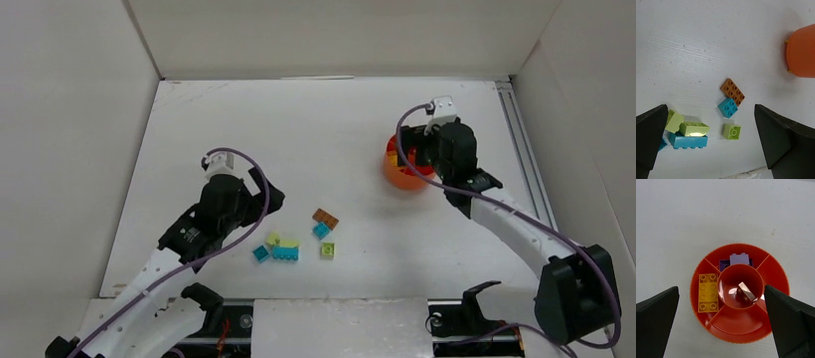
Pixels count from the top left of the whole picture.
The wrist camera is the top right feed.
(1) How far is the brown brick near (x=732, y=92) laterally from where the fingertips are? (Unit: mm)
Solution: Around 44 millimeters right.
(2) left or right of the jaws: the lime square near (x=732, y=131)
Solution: Going by the photo, right.
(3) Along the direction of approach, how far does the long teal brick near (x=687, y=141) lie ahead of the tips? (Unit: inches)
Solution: Roughly 0.5 inches.
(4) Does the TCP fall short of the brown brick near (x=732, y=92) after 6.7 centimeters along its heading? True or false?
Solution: True
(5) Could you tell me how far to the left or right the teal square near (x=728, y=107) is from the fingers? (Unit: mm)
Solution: Around 33 millimeters right.
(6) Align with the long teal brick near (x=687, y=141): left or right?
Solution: My answer: left.
